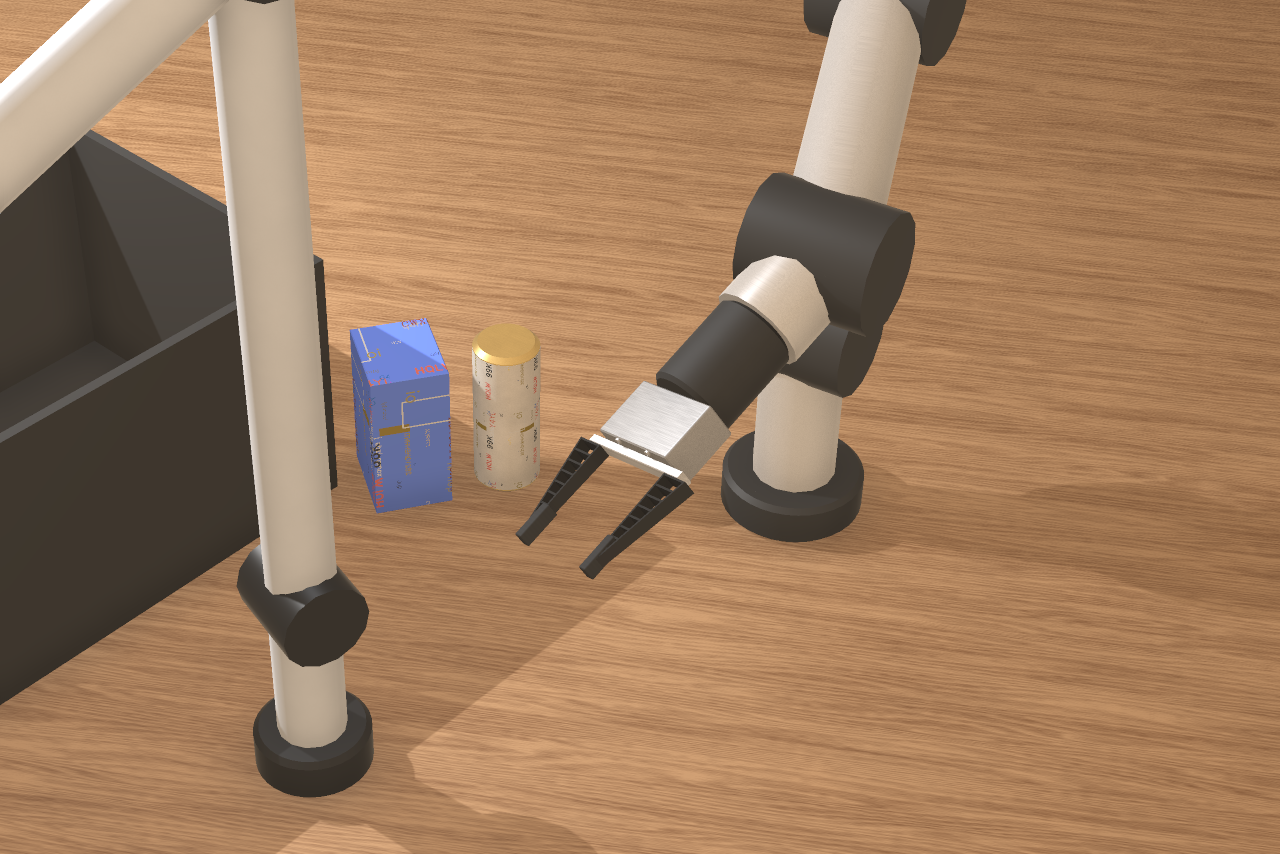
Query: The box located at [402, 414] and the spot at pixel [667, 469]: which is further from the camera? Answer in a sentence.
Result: Between the box located at [402, 414] and the spot at pixel [667, 469], the one lying at greater depth is the box located at [402, 414].
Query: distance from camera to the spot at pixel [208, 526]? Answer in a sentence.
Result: The camera is separated from the spot at pixel [208, 526] by 5.9 feet.
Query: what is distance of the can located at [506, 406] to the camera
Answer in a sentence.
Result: The distance between the lens and the can located at [506, 406] is 6.1 feet.
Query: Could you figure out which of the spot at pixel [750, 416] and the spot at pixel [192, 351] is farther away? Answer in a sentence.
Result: Checking the spot at pixel [750, 416] against the spot at pixel [192, 351], the farther from the camera turns out to be the spot at pixel [750, 416].
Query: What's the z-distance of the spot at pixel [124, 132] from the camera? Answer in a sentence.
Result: Looking through the camera, the spot at pixel [124, 132] is about 7.6 feet away.
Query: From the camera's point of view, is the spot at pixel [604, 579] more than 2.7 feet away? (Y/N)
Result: Y.
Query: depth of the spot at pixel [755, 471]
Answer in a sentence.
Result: The distance from the camera to the spot at pixel [755, 471] comes out to 6.2 feet.
